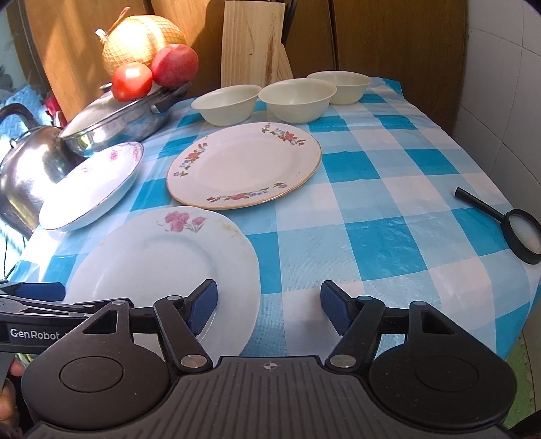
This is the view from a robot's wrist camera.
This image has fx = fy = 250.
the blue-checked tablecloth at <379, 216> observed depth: 8.1 in
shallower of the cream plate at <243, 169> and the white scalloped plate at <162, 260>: the white scalloped plate
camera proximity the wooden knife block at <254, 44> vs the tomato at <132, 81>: the tomato
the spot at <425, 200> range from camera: 8.3 in
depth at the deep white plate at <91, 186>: 12.8 in
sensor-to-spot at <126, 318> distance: 2.9 in
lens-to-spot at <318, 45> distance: 17.4 in
